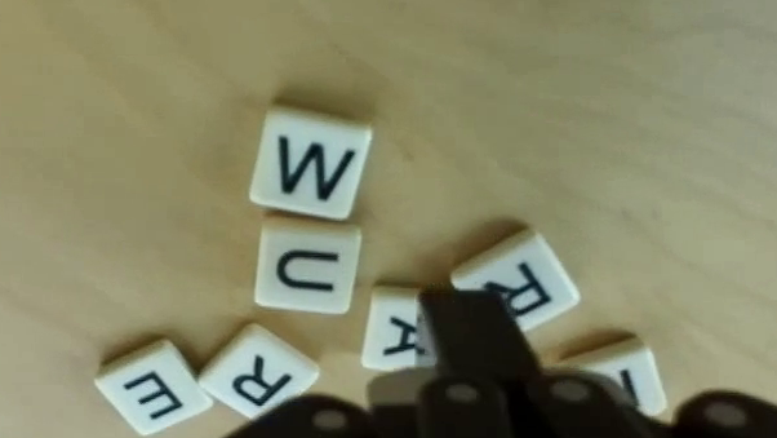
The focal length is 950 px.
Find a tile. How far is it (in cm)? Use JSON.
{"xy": [310, 154], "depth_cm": 16.5}
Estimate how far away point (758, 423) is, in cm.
11.8
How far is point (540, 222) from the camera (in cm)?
17.8
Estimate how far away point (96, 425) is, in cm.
20.6
